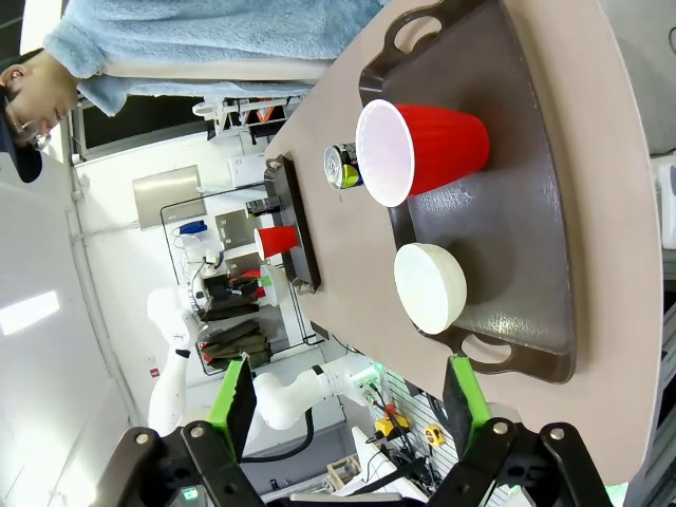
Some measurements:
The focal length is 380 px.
Depth-wise, which is further back, the surface at column 23, row 327 or the surface at column 206, row 199?
(1) the surface at column 23, row 327 (2) the surface at column 206, row 199
=> 2
Compared with the surface at column 369, row 120, is the surface at column 123, row 389 closer to the camera?
(1) Yes (2) No
=> 2
The surface at column 92, row 411 nearer to the lens than the surface at column 242, row 288?
(1) No (2) Yes
=> 1
does the surface at column 109, row 50 sit further than 3 ft away from the lens
(1) Yes (2) No
=> 2
